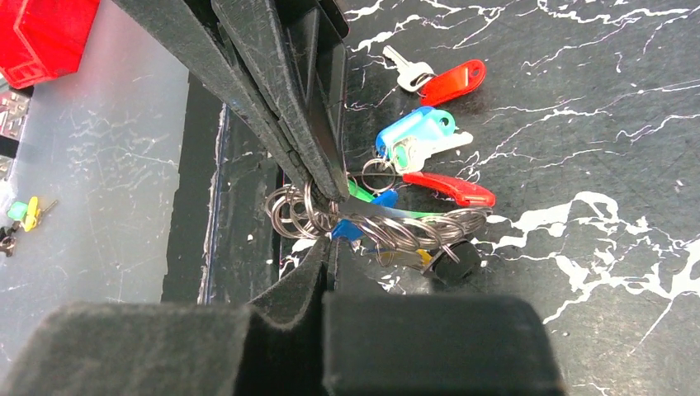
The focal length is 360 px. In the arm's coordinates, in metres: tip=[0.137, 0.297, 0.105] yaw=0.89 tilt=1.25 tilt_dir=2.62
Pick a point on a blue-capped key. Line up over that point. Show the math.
Blue-capped key: pixel (346, 230)
Spot straight below the gripper: (400, 272)
Error right in the image ≈ 0.008 m (measured in the arm's xy plane; from this camera angle, the point appears left of the landing spot)
Error up in the image ≈ 0.005 m
Image right, in the arm's axes = (cos(yaw), sin(yaw)) = (cos(0.89), sin(0.89)) = (0.629, 0.777)
Image up, in the arm's axes = (-sin(yaw), cos(yaw)) = (-0.777, 0.629)
Move = error right × image right + error up × image up = 0.008 × (0.629, 0.777) + 0.005 × (-0.777, 0.629) = (0.001, 0.009) m
New position = tip + move = (0.137, 0.297) + (0.001, 0.009) = (0.138, 0.306) m
Distance to move = √(0.001² + 0.009²) = 0.009 m
Lined up already (within 0.02 m)? 0.009 < 0.02, so yes
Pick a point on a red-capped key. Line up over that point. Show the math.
Red-capped key: pixel (458, 82)
Spot straight below the gripper: (400, 272)
Error right in the image ≈ 0.052 m
Error up in the image ≈ 0.115 m
Image right, in the arm's axes = (cos(yaw), sin(yaw)) = (cos(0.89), sin(0.89)) = (0.629, 0.777)
Image up, in the arm's axes = (-sin(yaw), cos(yaw)) = (-0.777, 0.629)
Move = error right × image right + error up × image up = 0.052 × (0.629, 0.777) + 0.115 × (-0.777, 0.629) = (-0.057, 0.113) m
New position = tip + move = (0.137, 0.297) + (-0.057, 0.113) = (0.080, 0.410) m
Distance to move = √((-0.057)² + 0.113²) = 0.127 m
Lined up already (within 0.02 m)? 0.127 ≥ 0.02, so no
